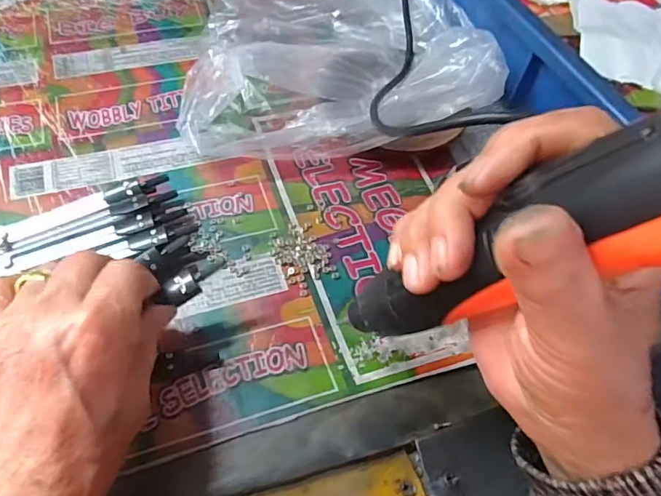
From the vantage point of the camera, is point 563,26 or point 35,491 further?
point 563,26

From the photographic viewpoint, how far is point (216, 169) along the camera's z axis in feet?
1.153

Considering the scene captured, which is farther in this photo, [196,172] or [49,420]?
[196,172]

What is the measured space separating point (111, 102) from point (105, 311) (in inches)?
9.61

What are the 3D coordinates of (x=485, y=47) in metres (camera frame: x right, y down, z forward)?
(0.105, -0.137, 0.347)

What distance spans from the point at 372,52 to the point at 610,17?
244 mm

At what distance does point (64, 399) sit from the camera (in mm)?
177

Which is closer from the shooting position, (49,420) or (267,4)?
(49,420)

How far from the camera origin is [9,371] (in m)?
0.181

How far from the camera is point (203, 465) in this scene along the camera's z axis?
0.249m

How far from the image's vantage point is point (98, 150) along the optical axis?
0.350m

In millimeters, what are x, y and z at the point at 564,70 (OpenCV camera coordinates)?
(151, -116, 333)

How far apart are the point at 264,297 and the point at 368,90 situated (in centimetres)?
19.1

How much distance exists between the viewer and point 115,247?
28.7 centimetres

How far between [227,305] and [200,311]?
1.6cm

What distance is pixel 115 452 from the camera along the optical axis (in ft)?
0.632

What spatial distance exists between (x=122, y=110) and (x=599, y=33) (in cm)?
42.0

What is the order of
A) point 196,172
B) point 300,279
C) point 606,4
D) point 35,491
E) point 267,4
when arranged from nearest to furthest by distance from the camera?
point 35,491
point 300,279
point 196,172
point 267,4
point 606,4

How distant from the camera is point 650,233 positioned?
0.127 meters

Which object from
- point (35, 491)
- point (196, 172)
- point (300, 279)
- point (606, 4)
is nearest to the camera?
point (35, 491)

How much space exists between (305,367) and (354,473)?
5.9 cm

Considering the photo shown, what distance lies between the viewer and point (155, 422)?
0.839 feet

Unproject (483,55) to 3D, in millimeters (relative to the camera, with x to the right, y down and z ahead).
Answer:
(103, -132, 348)
